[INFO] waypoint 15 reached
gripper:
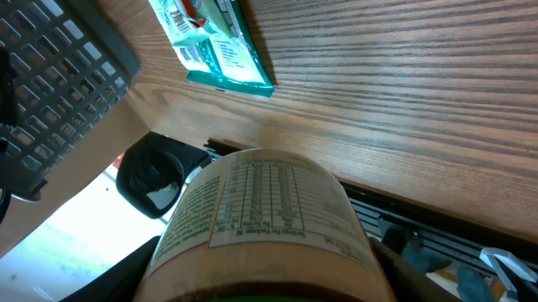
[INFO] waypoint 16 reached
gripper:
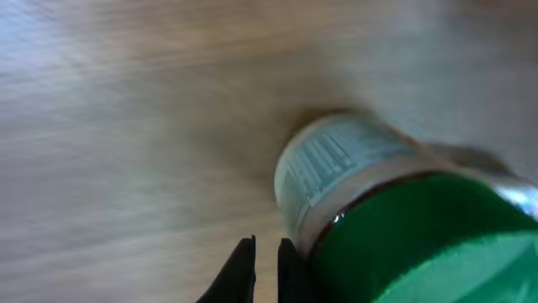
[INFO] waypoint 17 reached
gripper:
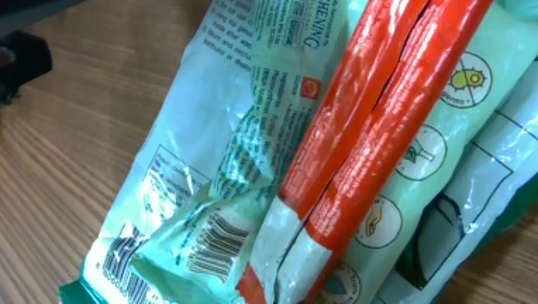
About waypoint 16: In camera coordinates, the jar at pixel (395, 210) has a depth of 7 cm.
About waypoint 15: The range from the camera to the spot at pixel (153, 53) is 43 cm.
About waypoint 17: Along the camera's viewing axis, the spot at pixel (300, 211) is 11 cm out.
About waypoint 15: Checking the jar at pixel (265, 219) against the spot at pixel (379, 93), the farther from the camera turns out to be the spot at pixel (379, 93).
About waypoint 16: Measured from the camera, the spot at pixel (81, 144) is 12 cm away.
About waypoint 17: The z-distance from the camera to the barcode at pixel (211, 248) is 13 cm.
